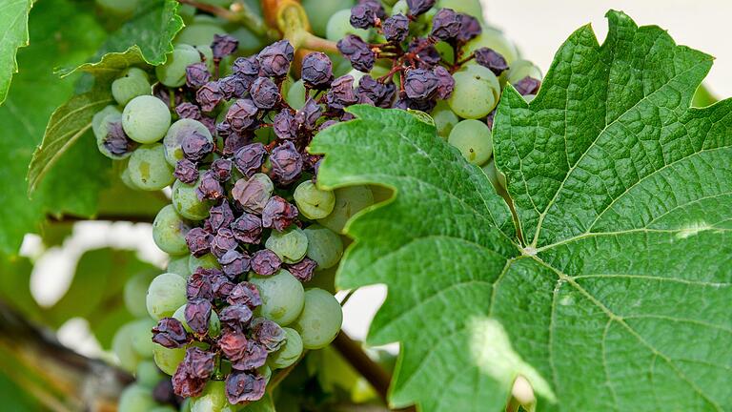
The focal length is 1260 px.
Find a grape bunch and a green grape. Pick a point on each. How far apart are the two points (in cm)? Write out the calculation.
Grape bunch: pixel (231, 215), depth ≈ 31.3 cm
Green grape: pixel (318, 319), depth ≈ 31.6 cm
Difference in the image plane ≈ 3.4 cm
Depth difference = 31.6 - 31.3 = 0.3 cm
Distance = √(difference in the image plane² + depth difference²) = √(3.4² + 0.3²) = 3.4 cm
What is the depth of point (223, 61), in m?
0.354
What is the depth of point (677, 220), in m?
0.324
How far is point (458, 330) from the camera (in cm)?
28.7
